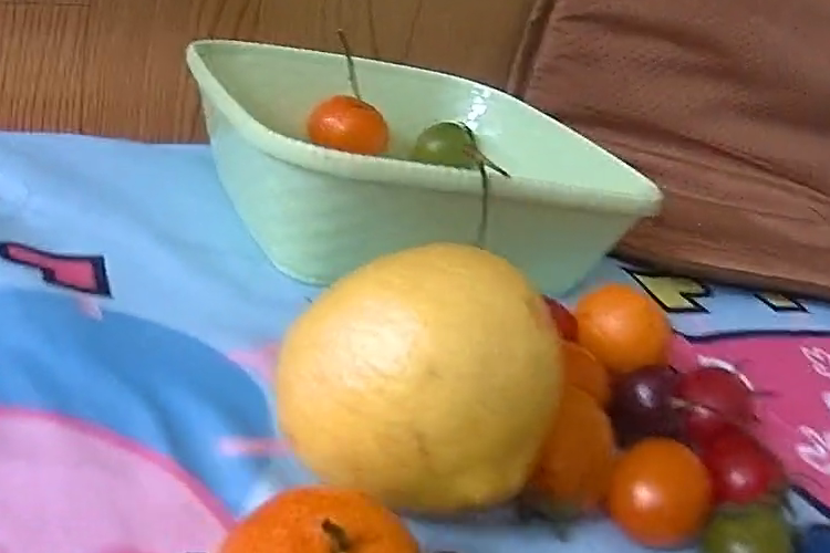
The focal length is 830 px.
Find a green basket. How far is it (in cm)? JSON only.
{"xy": [321, 212], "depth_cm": 26.5}
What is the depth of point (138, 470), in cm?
19.4
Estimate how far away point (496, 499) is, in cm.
18.6
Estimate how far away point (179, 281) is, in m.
0.271
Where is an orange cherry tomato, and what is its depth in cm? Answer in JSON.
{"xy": [340, 123], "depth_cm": 37.0}
